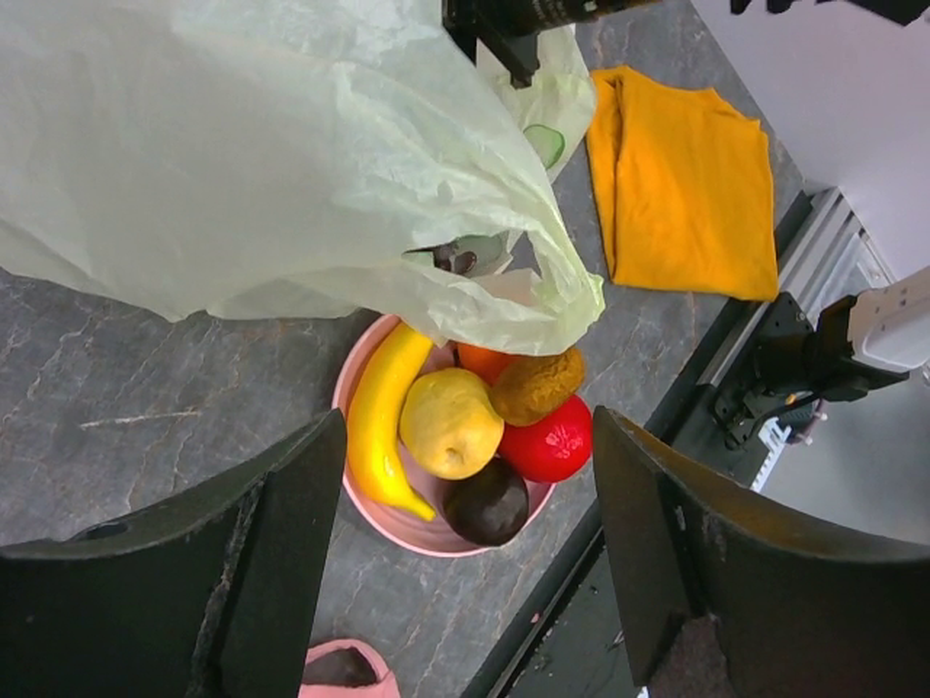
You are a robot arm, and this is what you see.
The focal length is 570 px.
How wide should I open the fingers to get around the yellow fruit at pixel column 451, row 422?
0.064 meters
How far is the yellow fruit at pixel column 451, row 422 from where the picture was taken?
0.383 meters
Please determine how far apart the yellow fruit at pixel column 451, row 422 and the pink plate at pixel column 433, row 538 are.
0.100 meters
